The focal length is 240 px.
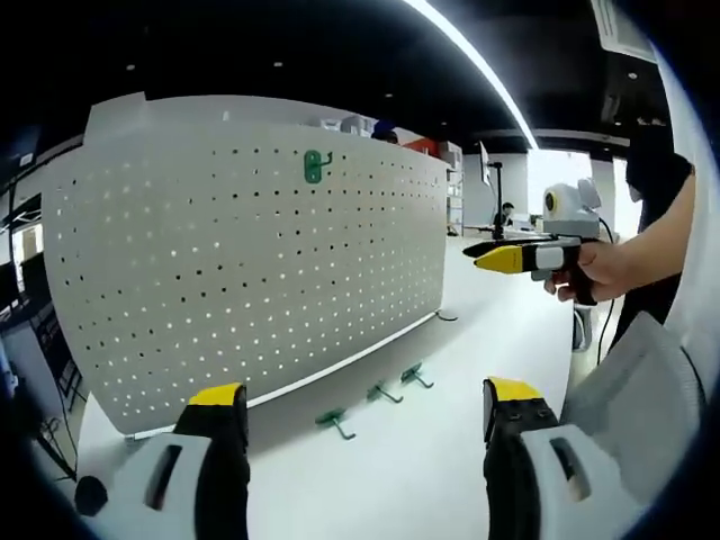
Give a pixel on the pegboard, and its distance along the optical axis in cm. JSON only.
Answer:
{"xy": [248, 260], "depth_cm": 25.3}

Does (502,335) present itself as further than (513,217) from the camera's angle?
No

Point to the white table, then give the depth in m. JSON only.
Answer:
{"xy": [450, 371], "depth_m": 0.358}

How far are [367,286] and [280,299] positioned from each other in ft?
0.497

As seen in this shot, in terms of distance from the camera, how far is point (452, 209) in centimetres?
417.3

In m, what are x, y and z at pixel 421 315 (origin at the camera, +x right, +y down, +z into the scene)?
(0.135, 0.093, 0.530)

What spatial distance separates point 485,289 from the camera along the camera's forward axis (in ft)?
2.374

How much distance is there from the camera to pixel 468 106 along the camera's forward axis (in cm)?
291.4

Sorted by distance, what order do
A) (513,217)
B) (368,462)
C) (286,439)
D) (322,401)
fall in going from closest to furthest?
1. (368,462)
2. (286,439)
3. (322,401)
4. (513,217)

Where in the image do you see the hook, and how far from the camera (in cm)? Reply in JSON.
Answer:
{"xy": [316, 167], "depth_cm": 28.6}

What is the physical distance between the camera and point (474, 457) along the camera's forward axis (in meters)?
0.192

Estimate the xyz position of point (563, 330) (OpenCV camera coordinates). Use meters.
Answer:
(0.491, 0.135, 0.417)

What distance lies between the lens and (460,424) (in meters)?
0.247

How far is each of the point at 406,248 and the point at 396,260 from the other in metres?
0.036

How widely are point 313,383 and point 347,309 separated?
131 mm

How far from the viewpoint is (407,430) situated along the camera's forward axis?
25.1 cm

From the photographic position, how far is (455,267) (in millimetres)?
1008

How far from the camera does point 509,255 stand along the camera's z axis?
7.80 inches

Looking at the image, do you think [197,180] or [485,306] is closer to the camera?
[197,180]

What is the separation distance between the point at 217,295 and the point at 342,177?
226 millimetres
